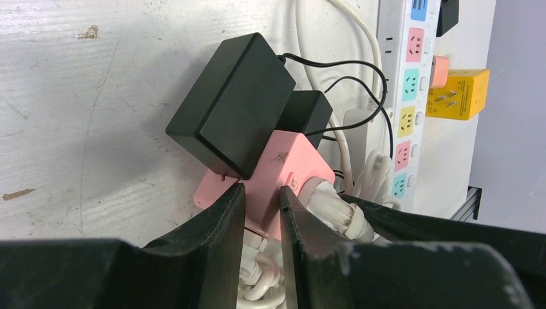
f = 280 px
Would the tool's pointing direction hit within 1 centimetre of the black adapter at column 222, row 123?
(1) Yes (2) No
(2) No

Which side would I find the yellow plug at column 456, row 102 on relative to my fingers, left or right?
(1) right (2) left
(1) right

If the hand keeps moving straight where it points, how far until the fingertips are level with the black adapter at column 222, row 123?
1.9 centimetres.

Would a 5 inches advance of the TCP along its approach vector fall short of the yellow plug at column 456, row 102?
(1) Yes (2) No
(1) Yes

